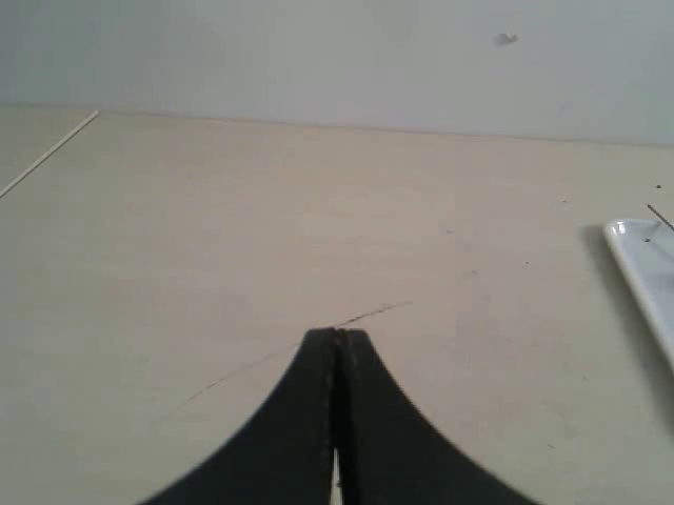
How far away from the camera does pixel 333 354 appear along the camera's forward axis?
10.2 centimetres

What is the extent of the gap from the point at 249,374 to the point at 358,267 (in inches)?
5.51

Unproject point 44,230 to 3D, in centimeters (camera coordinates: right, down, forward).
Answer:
(-26.3, 0.2, 47.4)

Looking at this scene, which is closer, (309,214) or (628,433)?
(628,433)

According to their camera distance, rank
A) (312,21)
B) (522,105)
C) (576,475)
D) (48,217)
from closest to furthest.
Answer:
(576,475)
(48,217)
(312,21)
(522,105)

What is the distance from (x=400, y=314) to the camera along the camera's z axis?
0.398 m

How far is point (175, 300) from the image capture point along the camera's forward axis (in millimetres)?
403

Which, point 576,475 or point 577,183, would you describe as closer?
point 576,475

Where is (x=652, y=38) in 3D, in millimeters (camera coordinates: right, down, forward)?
(361, -217, 595)

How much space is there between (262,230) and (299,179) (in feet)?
0.345

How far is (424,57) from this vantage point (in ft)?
2.051

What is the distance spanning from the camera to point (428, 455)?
70 millimetres

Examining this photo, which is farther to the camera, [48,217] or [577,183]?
[577,183]

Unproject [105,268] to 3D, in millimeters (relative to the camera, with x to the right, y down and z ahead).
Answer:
(-190, 33, 432)

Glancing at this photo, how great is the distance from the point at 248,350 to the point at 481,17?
0.460m

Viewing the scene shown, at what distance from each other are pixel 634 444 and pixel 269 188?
0.384m

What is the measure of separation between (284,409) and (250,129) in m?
0.619

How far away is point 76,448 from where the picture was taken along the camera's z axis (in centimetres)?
29.9

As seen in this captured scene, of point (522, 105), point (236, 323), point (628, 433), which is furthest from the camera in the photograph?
point (522, 105)

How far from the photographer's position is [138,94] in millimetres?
680

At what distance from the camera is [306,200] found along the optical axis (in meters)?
0.532

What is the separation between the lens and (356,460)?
70 millimetres

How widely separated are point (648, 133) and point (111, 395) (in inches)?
26.46
